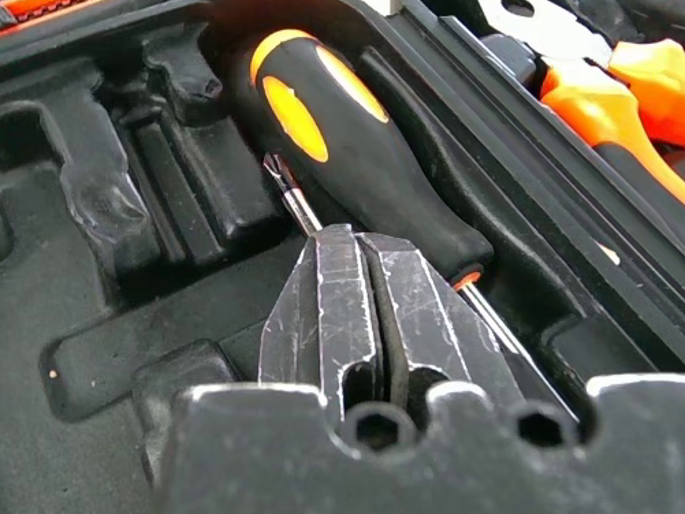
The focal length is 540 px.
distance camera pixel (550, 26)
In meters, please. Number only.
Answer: 0.15
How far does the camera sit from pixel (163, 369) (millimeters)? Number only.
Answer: 108
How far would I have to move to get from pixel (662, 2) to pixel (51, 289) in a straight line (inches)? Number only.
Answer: 7
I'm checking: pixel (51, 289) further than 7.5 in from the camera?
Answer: No.
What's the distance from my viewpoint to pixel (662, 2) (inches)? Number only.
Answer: 6
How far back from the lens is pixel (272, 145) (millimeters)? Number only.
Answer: 137
